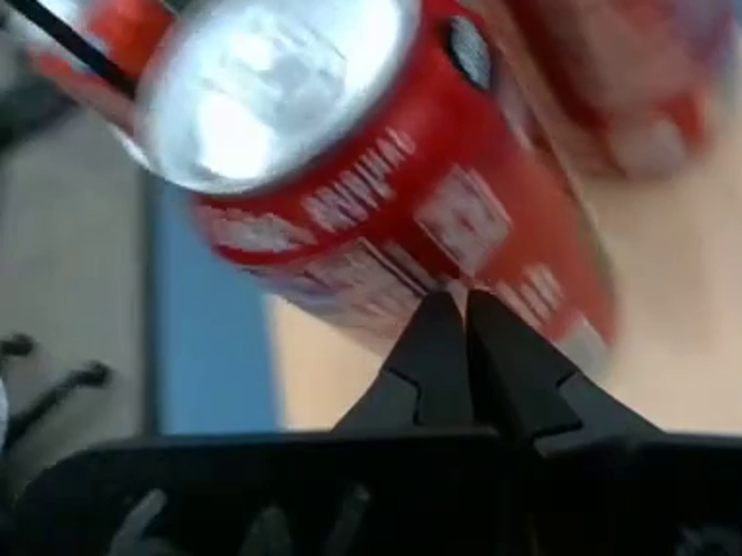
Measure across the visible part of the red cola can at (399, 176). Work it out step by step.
Physical size: about 5.6 cm
Opposite edges: (232, 263), (506, 122)
Apparent size = sqrt((506 - 232)^2 + (263 - 122)^2) = 308 px
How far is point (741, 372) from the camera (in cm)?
15.8
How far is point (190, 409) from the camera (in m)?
0.29
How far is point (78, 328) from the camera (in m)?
1.62
